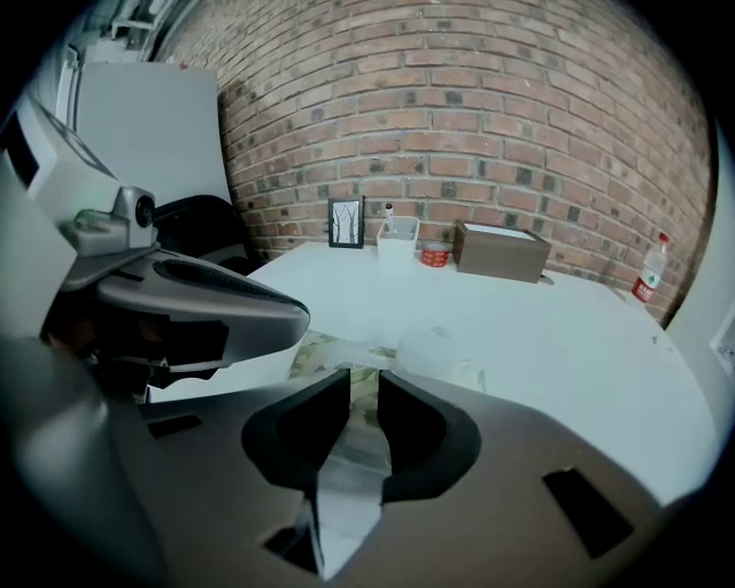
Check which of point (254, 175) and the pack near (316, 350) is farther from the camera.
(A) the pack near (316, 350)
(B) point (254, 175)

B

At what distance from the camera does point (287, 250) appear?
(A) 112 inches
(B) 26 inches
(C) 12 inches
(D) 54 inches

B

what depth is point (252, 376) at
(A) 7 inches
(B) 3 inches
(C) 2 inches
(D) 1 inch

A

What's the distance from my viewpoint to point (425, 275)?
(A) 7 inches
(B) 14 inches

B

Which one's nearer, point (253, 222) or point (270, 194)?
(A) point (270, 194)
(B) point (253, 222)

A

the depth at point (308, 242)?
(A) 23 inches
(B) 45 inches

A

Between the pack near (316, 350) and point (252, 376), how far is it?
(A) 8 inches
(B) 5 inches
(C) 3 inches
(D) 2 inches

B

